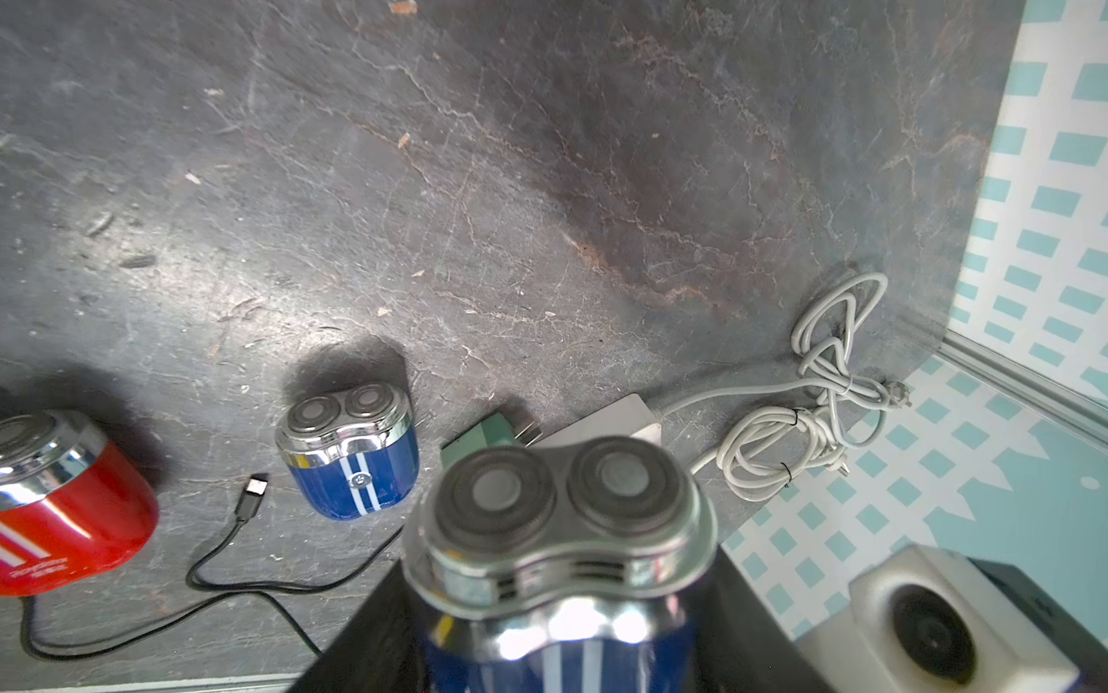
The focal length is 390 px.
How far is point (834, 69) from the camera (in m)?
0.22
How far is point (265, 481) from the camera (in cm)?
19.9
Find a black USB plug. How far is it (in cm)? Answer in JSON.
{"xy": [248, 506], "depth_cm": 19.8}
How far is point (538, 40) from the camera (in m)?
0.15
